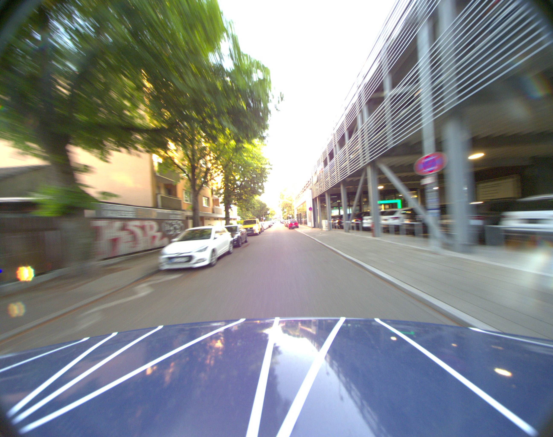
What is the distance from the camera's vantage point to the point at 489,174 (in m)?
19.3

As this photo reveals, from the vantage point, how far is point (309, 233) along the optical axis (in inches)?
770

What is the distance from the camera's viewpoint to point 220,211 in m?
31.2

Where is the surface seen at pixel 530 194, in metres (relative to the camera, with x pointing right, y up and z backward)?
(21.10, 2.19, -16.20)

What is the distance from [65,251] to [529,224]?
42.5 ft

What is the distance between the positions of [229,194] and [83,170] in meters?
16.8

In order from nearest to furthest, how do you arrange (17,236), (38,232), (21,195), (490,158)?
(17,236) → (38,232) → (21,195) → (490,158)

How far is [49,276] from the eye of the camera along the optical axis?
5859mm

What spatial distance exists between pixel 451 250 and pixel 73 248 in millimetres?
11727

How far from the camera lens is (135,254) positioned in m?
9.38

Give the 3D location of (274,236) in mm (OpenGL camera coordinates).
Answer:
(-292, -1566, -18884)

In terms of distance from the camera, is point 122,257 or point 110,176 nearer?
point 122,257

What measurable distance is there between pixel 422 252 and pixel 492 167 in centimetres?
1644

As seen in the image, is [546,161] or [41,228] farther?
[546,161]

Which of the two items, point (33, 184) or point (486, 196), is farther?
point (486, 196)

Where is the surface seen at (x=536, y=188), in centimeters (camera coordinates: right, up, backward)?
(2118, 258, -1586)

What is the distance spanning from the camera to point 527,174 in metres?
16.4

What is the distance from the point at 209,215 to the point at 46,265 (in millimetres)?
19929

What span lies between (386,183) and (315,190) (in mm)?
8334

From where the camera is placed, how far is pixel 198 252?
6403mm

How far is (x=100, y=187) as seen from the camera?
1492cm

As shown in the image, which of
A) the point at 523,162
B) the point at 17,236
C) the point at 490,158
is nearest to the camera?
the point at 17,236

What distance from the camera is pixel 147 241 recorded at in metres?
10.2
